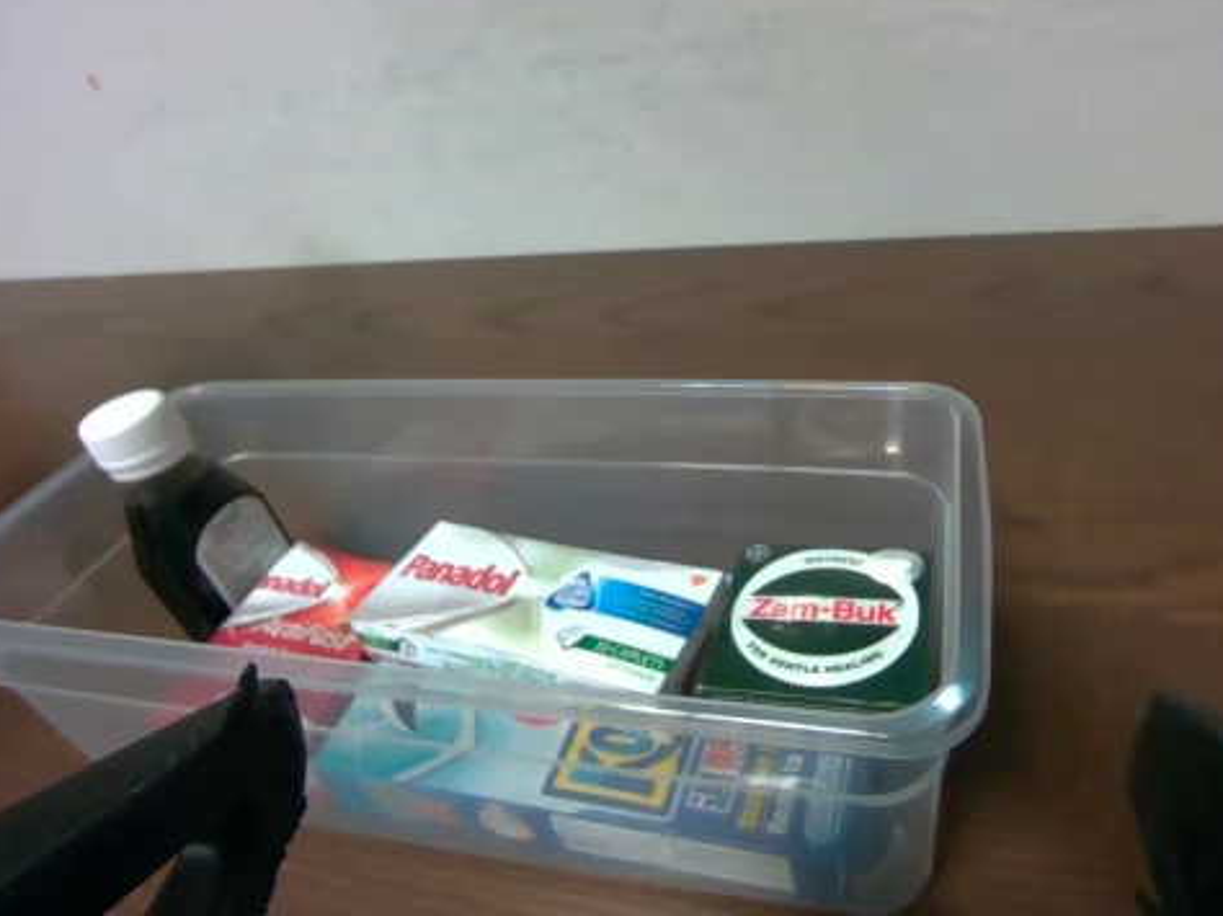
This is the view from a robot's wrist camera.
How much is the distance from the dark green Zam-Buk box at pixel (821,646) to the dark bottle at pixel (210,537), in mm?
235

How long does the dark bottle at pixel (210,537) measure from end to end, in mm?
84

For this image, determine the depth of the dark bottle at pixel (210,537). Use mm.
315

Need depth of the dark green Zam-Buk box at pixel (821,646) from the camera. Use mm.
240

